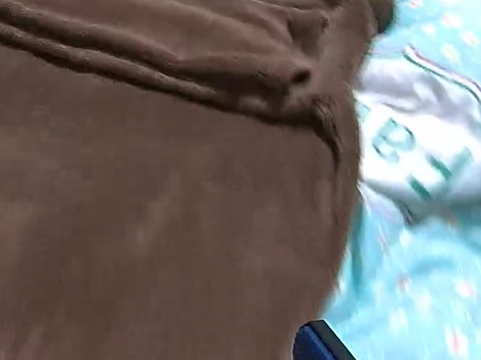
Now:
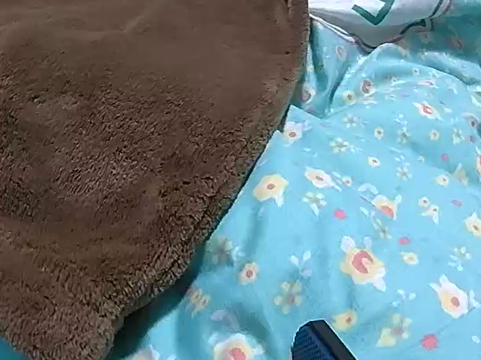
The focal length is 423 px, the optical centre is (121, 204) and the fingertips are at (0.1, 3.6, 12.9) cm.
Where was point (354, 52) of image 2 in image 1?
[398, 231]
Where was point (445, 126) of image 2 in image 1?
out of view
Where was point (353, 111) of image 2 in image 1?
[379, 335]
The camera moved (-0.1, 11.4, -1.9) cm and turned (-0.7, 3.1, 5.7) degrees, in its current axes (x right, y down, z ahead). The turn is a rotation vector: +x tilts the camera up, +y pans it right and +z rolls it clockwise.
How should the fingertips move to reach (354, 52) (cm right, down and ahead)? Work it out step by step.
In image 1: (398, 231)
Lens distortion: too large to triangulate
Depth by eye ~ 26.9 cm
Right of the camera ~ 17.6 cm
Down from the camera ~ -11.4 cm
From the fingertips = (right, down, depth) - fingertips = (17.6, -11.4, 26.9) - (0.1, 3.6, 12.9) = (17.5, -15.0, 14.0) cm
Would closing now pinch that exact spot? no
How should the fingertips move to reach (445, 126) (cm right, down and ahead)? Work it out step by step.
In image 1: out of view, so can't triangulate
Depth by eye ~ 19.2 cm
Right of the camera ~ 19.1 cm
Down from the camera ~ -4.6 cm
From the fingertips = (right, down, depth) - fingertips = (19.1, -4.6, 19.2) - (0.1, 3.6, 12.9) = (19.0, -8.2, 6.3) cm
Would closing now pinch that exact spot? no
